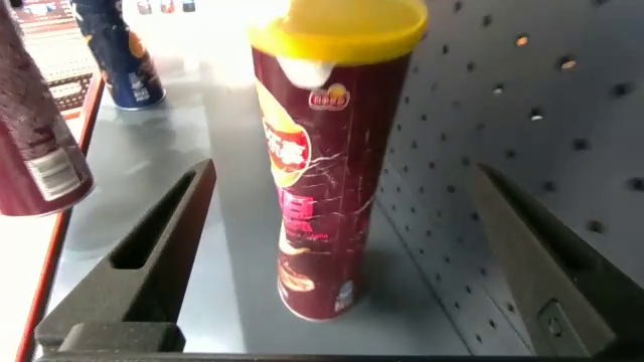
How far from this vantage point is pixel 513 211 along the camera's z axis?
94 mm

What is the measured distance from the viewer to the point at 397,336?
0.255m

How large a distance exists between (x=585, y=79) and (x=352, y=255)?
0.140 metres

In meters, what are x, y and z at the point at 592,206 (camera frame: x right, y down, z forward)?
(0.119, 0.012, 0.143)

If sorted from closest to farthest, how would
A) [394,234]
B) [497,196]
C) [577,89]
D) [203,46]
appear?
[497,196], [577,89], [394,234], [203,46]

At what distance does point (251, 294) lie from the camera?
0.276 meters

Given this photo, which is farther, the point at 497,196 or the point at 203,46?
the point at 203,46

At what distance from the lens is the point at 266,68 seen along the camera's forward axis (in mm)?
119

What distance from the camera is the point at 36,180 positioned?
23.2 centimetres

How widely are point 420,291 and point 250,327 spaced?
0.143 m

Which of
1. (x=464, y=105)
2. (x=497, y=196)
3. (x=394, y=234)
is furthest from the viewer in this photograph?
(x=394, y=234)

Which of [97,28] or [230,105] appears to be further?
[230,105]

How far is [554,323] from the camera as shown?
0.077 m

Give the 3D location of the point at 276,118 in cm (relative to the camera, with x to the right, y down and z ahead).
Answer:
(-1.8, -2.5, 13.3)

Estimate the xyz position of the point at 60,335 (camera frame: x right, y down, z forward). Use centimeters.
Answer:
(-4.8, 2.9, 6.1)

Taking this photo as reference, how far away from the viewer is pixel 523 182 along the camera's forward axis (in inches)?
6.83

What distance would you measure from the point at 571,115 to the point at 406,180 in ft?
0.508

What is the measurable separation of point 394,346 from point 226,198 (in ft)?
0.705

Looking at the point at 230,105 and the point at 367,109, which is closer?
the point at 367,109

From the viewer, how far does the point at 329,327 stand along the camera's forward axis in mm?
259

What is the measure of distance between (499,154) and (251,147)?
298mm

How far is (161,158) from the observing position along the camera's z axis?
1.287 feet

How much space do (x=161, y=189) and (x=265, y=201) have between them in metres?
0.114
